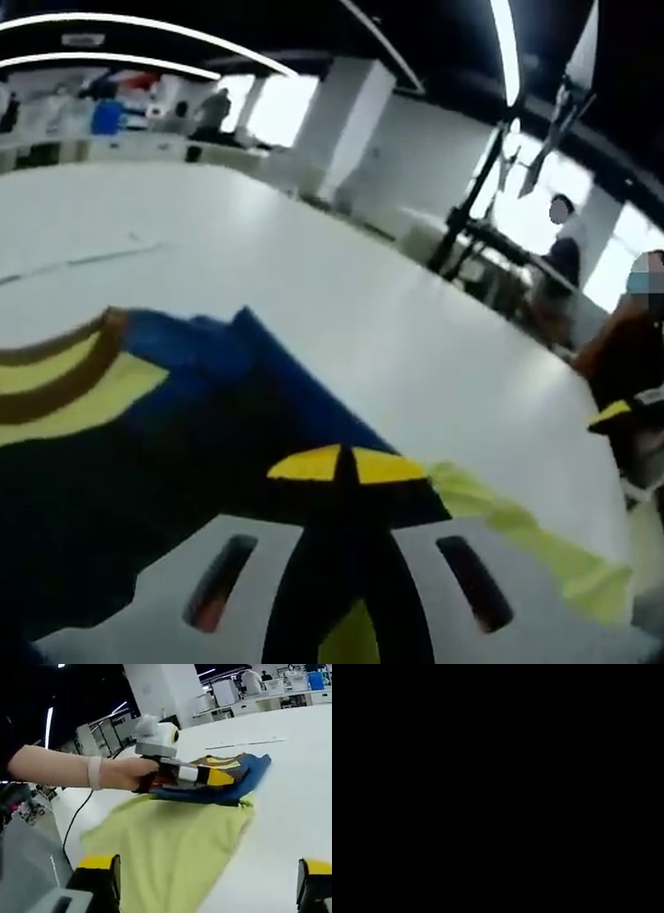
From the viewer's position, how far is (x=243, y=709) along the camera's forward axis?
2.093 meters

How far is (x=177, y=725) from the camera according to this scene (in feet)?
9.416

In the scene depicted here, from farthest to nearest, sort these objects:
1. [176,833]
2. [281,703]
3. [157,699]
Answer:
[281,703] → [157,699] → [176,833]

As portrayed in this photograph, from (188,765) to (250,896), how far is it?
21.4 centimetres

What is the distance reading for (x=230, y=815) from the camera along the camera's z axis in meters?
0.248

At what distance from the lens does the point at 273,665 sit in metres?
4.038

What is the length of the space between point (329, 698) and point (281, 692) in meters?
0.678

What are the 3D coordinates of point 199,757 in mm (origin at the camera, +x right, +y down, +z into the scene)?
(107, -99, 543)

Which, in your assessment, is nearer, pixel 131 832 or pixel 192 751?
pixel 131 832

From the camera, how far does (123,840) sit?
1.055ft

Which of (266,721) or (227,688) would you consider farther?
(227,688)

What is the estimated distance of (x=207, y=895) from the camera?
15.6 cm

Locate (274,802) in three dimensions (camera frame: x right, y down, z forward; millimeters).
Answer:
(165, 23, 226)

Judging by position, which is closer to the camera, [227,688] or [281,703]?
[227,688]

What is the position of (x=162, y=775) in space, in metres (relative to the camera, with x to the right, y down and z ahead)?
(-0.006, -0.022, 0.309)

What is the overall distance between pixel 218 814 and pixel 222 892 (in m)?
0.136

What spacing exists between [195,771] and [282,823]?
0.155m

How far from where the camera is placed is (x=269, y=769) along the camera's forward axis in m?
0.311

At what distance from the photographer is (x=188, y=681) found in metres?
2.888

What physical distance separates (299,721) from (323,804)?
538 mm

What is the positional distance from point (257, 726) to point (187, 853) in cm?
66.4

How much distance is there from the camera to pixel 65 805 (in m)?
0.856

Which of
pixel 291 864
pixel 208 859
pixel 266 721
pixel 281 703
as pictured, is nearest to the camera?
pixel 291 864
